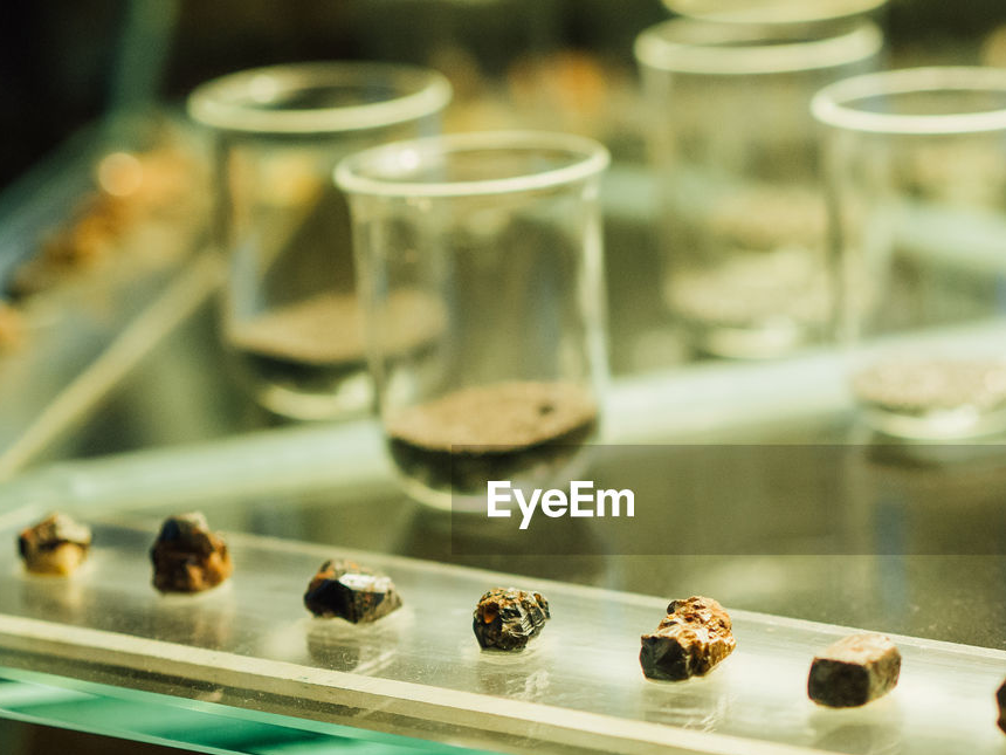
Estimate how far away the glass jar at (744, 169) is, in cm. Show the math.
Endpoints: (758, 25), (758, 358)
True size ≈ 6.2 cm
Size in pixels = 358 − 25 = 333 px
Focal length ≈ 4050 px
Depth = focal length × true size ÷ size in pixels = 4050 × 6.2 ÷ 333 = 75.4 cm
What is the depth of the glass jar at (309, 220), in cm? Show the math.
Endpoints: (318, 62), (318, 419)
True size ≈ 6.2 cm
Size in pixels = 419 − 62 = 357 px
Depth = focal length × true size ÷ size in pixels = 4050 × 6.2 ÷ 357 = 70.3 cm
